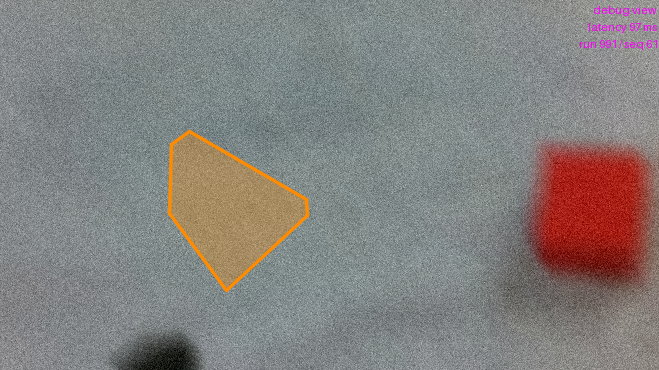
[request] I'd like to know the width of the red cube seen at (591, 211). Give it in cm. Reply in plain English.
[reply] Around 4.1 cm across.
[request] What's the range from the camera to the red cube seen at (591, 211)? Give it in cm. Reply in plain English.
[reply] Somewhere near 36.1 cm.
